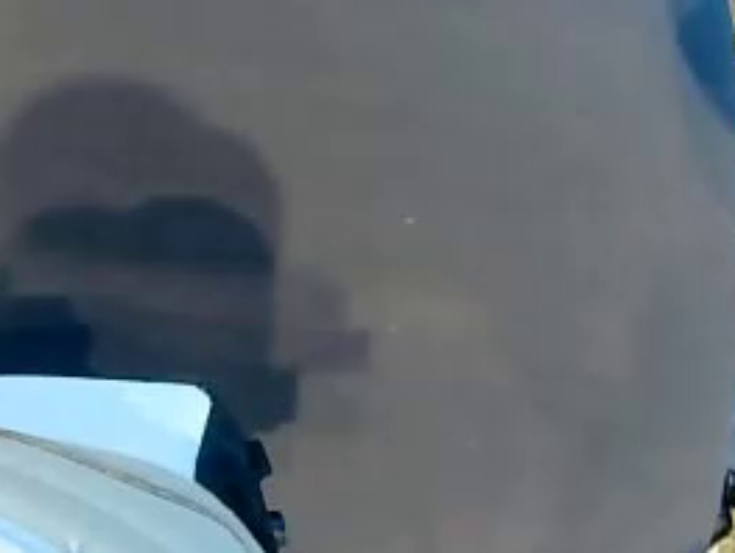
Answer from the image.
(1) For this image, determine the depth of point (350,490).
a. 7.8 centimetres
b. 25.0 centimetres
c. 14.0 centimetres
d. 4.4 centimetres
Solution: b. 25.0 centimetres
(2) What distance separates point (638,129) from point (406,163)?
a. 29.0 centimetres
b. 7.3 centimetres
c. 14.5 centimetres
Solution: c. 14.5 centimetres
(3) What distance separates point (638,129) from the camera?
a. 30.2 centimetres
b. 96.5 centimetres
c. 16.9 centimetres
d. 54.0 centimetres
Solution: a. 30.2 centimetres
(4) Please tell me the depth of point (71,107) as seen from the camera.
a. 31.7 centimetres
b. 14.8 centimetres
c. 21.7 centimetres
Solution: c. 21.7 centimetres
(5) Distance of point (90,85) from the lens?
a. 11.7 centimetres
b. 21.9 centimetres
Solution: b. 21.9 centimetres
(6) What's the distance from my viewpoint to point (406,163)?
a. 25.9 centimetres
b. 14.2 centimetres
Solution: a. 25.9 centimetres
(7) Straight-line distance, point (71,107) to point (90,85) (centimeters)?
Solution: 1.2 centimetres.
